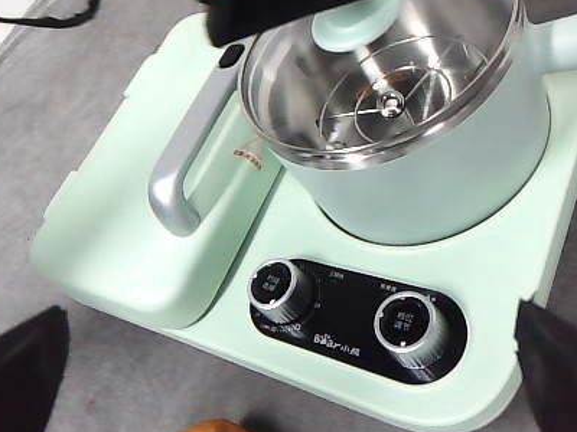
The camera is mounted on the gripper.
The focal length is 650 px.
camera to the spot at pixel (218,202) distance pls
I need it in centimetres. It's roughly 41.8 cm from the lens.
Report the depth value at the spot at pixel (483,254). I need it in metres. 0.346 m from the camera.
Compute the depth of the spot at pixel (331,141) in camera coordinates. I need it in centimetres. About 37.1 cm from the camera.
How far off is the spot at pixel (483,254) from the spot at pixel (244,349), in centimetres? I get 14.7 cm.
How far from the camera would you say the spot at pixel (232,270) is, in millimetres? The depth is 423 mm.
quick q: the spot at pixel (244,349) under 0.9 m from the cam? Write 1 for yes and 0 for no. 1
